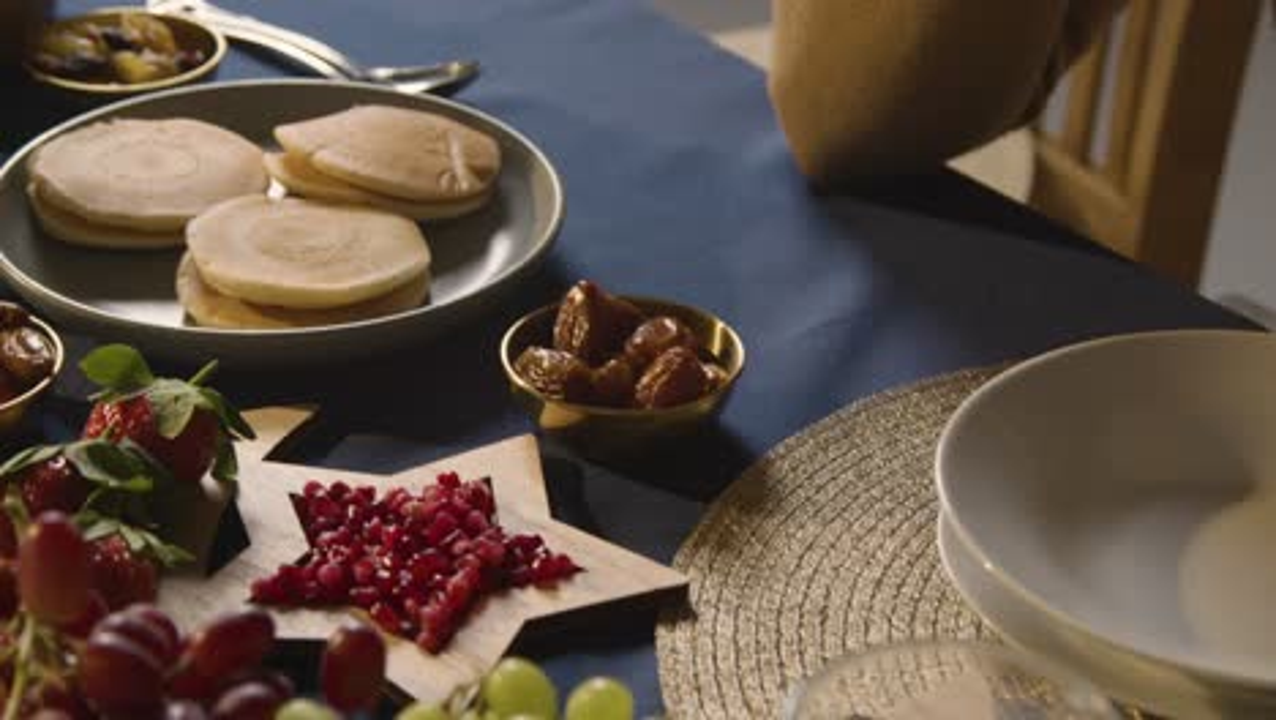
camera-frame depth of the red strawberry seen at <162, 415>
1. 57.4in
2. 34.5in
2
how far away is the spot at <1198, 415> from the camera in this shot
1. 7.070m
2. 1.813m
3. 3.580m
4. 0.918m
4
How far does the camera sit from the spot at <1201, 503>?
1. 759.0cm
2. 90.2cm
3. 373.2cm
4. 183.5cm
2
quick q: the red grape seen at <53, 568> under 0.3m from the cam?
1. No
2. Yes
1
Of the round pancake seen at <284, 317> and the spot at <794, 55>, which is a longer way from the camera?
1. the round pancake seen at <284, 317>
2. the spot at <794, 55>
2
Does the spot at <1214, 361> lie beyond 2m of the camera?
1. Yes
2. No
2
